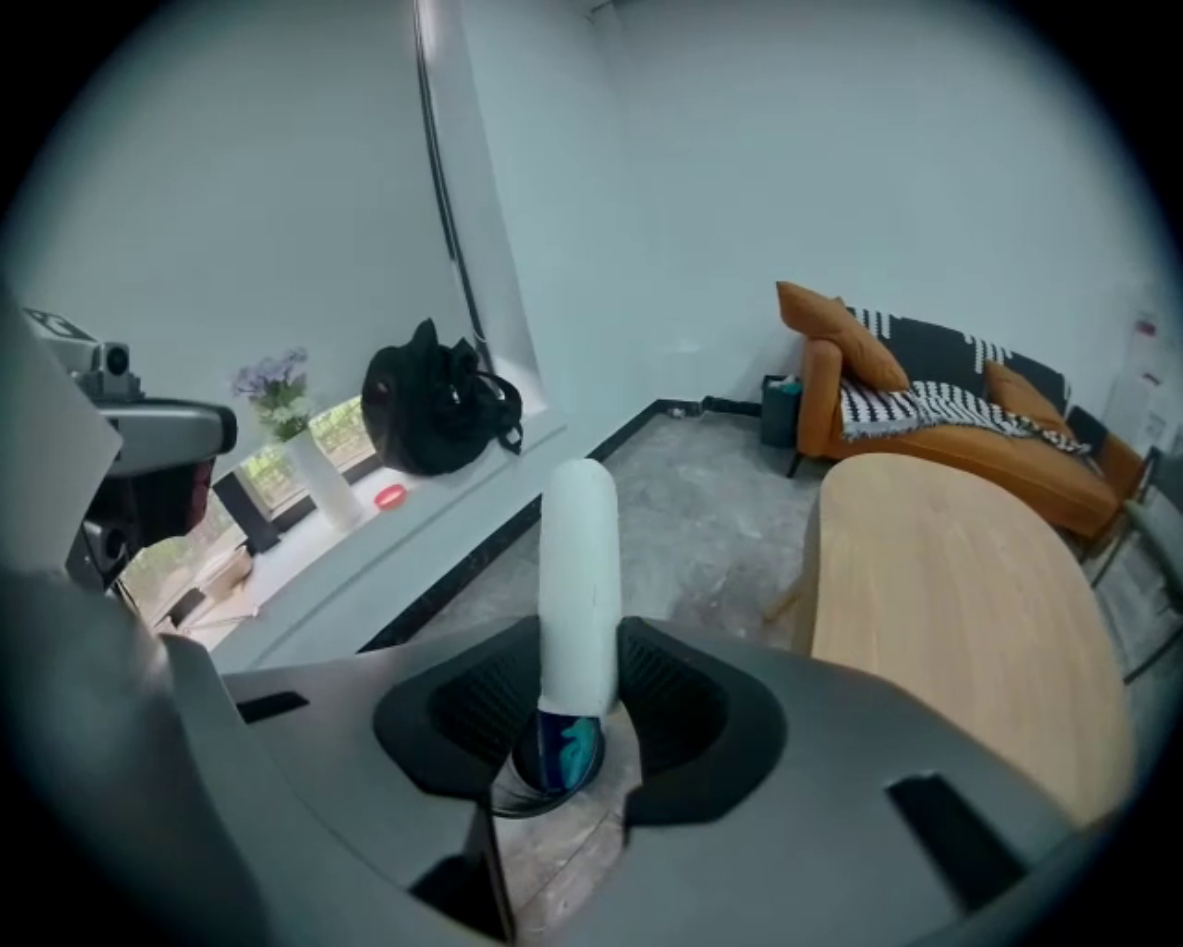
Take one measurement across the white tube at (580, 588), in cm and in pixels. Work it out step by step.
Physical size ≈ 3.1 cm
Edge pixels: (540, 588), (620, 588)
Size in the image = 620 - 540 = 80 px
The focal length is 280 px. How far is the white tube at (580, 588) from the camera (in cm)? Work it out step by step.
Distance from the camera = focal length * physical size / size in the image = 280 * 3.1 / 80 = 10.8 cm
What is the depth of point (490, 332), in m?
0.89
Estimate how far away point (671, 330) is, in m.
1.48
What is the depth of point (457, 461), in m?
0.66
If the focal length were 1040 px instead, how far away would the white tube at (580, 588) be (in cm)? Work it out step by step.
Distance from the camera = focal length * physical size / size in the image = 1040 * 3.1 / 80 = 40.3 cm
